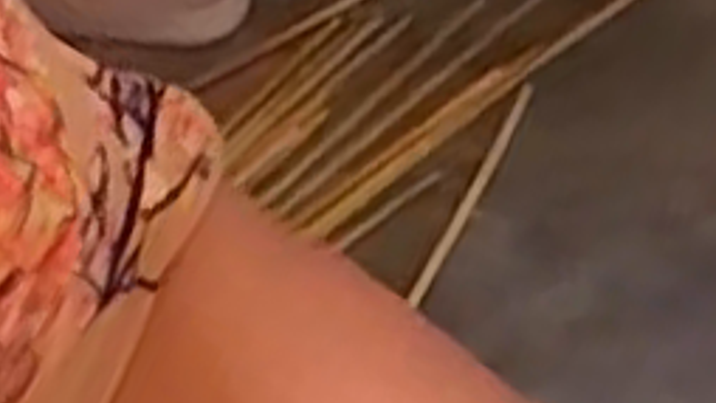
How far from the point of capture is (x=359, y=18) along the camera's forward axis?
1252mm

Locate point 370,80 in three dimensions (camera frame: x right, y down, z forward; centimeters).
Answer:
(0.9, -8.9, 124.5)

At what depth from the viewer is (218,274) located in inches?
14.61

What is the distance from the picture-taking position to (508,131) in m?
1.20

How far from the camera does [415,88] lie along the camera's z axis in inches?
48.49

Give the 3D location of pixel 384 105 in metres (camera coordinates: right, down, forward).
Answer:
(0.019, -0.070, 1.235)

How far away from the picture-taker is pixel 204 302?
368mm

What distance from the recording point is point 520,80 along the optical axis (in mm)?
1207

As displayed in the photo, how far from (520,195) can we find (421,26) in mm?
152

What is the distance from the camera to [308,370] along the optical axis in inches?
14.23

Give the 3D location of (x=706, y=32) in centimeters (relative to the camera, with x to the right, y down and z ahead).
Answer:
(25.8, -12.6, 127.5)

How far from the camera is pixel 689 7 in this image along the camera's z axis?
128.5 centimetres

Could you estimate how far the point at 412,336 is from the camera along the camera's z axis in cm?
37.7
